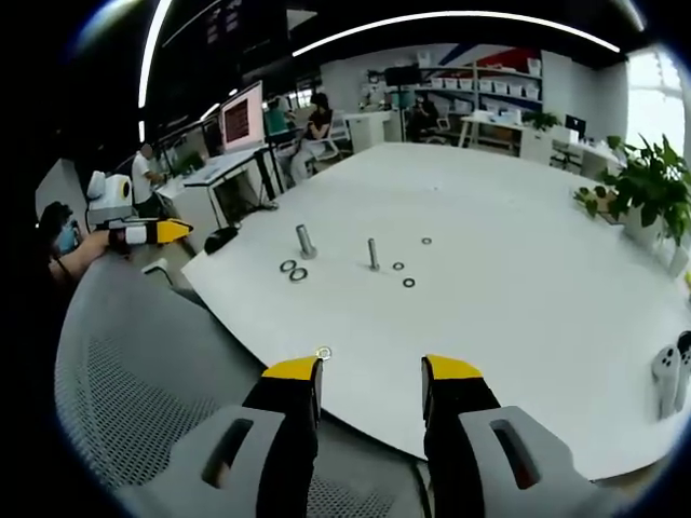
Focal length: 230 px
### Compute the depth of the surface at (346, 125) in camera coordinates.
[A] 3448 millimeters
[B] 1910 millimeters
[A]

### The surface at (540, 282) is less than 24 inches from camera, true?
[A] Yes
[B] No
[A]

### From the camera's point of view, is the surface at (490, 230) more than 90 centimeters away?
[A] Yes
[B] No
[B]

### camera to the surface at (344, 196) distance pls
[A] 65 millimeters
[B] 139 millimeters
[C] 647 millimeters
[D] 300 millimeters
[C]

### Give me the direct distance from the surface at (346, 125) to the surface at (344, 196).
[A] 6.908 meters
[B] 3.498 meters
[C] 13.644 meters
[B]

